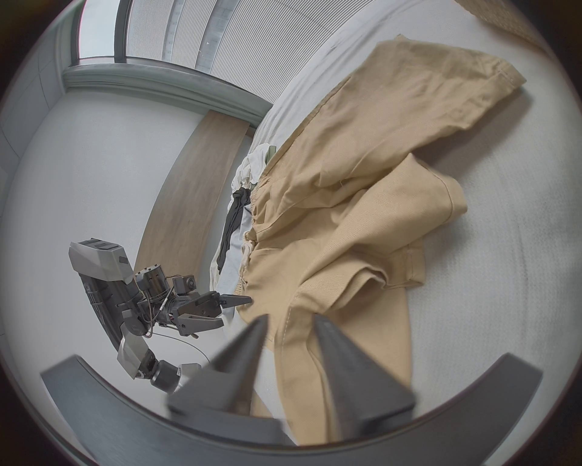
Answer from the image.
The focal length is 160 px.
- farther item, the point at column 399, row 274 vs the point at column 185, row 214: The point at column 185, row 214
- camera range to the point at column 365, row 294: 0.110 m
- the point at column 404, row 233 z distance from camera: 0.079 m
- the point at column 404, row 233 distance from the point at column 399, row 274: 0.032 m
